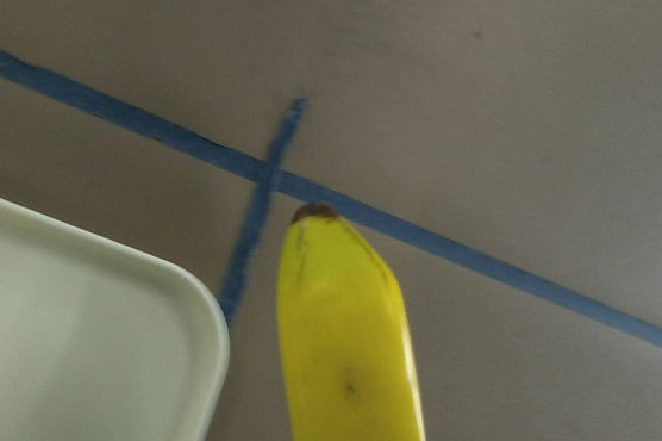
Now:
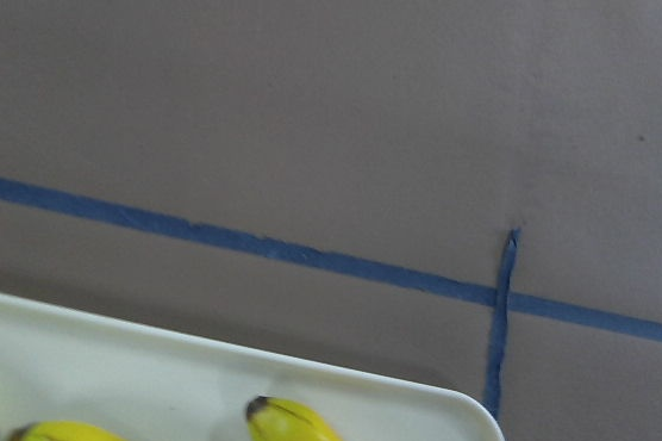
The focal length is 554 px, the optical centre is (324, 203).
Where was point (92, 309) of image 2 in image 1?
out of view
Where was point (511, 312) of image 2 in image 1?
[277, 193]
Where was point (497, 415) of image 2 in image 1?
[232, 310]
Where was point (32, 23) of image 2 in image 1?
out of view
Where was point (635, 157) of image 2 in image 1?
[463, 53]
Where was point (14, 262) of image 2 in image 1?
out of view
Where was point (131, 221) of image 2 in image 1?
out of view
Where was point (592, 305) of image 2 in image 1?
[379, 206]
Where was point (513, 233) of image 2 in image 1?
[297, 102]
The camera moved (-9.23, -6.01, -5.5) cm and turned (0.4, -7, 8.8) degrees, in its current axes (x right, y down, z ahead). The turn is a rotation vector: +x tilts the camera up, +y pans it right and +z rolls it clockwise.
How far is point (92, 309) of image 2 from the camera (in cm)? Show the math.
Match in image 1: out of view, so can't triangulate
Depth by eye ~ 25.4 cm
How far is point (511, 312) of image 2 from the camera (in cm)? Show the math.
Match in image 1: (277, 193)
Lens distortion: small
Corrected for the turn = (277, 193) rotated by (-0.4, 7, -8.8) degrees = (344, 199)
Disparity in x = 344 - 511 = -167 px
Pixels from centre = 344 - 324 = 20 px
Depth = (focal length * move right - pixels from centre * move ahead) / disparity = (554 * (-9.23) - 20 * (-5.5)) / (-167) = (-5113.42 - (-110)) / (-167) = -5003.42 / (-167) = 30.0 cm
